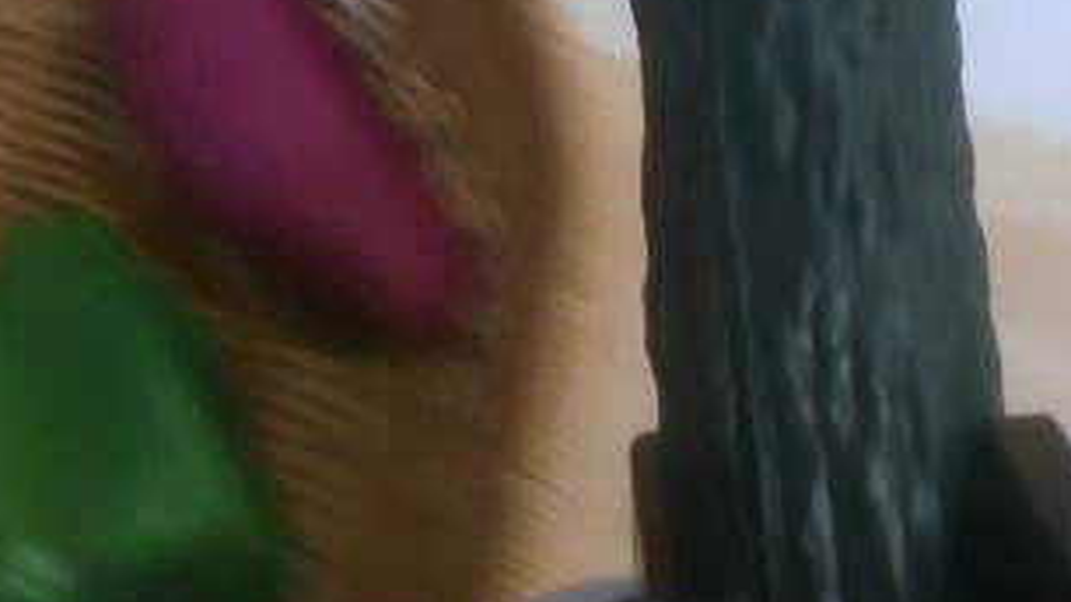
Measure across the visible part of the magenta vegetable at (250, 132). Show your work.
True size: about 4.4 cm
Edge pixels: (174, 180), (359, 66)
Size in the image = sqrt((359 - 174)^2 + (180 - 66)^2) = 217 px
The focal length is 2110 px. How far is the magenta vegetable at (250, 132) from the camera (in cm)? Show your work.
Distance = focal length * true size / size in the image = 2110 * 4.4 / 217 = 42.8 cm
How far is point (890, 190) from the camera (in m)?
0.17
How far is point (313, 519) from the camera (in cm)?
40.4
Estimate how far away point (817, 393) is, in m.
0.17
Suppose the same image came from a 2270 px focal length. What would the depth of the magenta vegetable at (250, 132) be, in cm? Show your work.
Distance = focal length * true size / size in the image = 2270 * 4.4 / 217 = 46.0 cm
